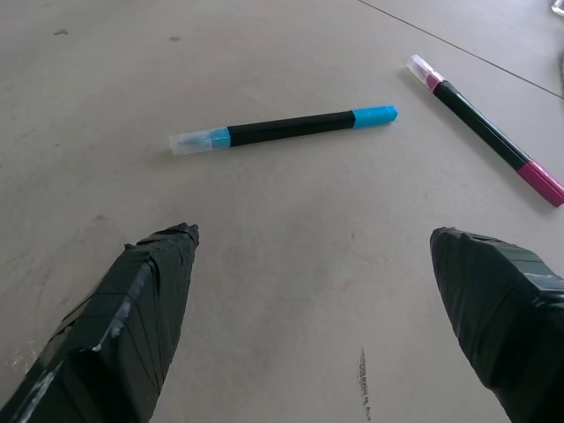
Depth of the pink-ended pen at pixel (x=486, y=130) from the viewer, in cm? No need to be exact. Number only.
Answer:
22
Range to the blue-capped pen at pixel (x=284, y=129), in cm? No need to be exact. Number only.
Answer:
18
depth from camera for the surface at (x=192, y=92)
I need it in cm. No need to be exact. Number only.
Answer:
19
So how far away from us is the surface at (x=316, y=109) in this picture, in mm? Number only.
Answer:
204
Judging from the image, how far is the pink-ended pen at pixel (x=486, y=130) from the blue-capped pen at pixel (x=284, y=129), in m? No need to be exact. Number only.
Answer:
0.14
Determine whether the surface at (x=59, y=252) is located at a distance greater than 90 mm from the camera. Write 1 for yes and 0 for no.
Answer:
1
